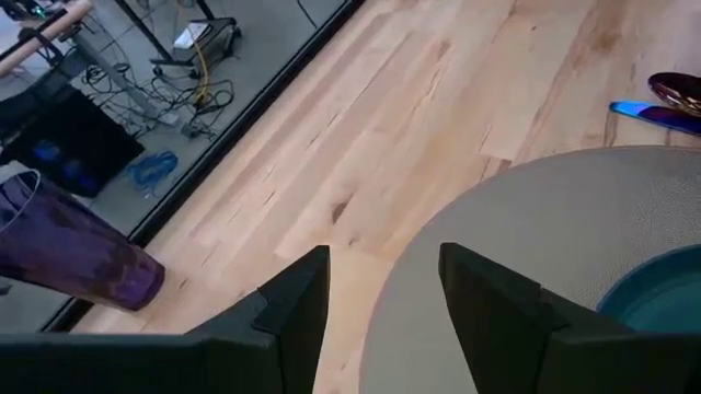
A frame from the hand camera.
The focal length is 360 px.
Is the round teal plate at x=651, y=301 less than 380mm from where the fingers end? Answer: Yes.
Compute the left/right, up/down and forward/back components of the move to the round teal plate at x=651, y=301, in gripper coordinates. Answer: 170mm to the right, 75mm down, 84mm forward.
